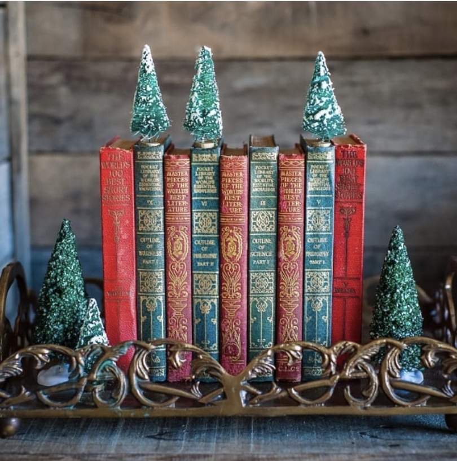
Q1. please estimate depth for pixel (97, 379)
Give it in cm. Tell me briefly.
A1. Pixel (97, 379) sits about 71.3 cm away.

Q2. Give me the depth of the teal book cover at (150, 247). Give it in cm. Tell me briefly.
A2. 73.9 cm, roughly.

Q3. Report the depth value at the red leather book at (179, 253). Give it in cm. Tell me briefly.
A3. I'd say 74.0 cm.

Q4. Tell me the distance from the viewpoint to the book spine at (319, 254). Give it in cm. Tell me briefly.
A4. I'd say 74.0 cm.

